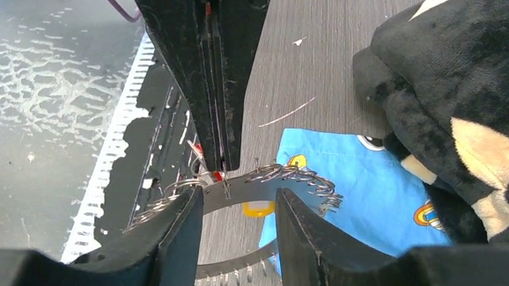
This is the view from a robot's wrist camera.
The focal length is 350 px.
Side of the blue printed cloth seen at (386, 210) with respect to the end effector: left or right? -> right
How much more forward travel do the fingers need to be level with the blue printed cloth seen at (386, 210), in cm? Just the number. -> 9.9
